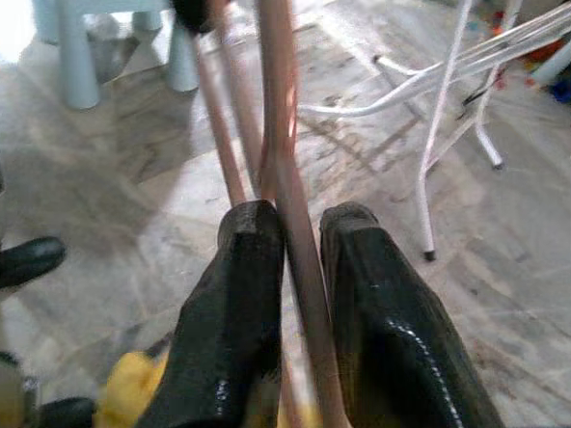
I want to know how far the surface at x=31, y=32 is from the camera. ~41.9 inches.
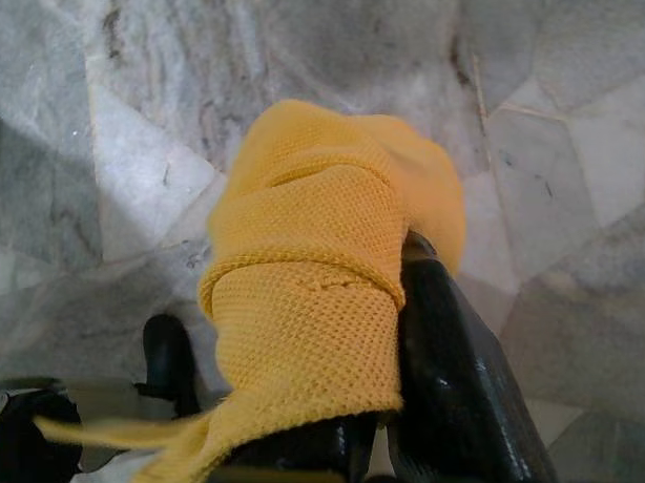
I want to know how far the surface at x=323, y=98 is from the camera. ~27.3 inches.
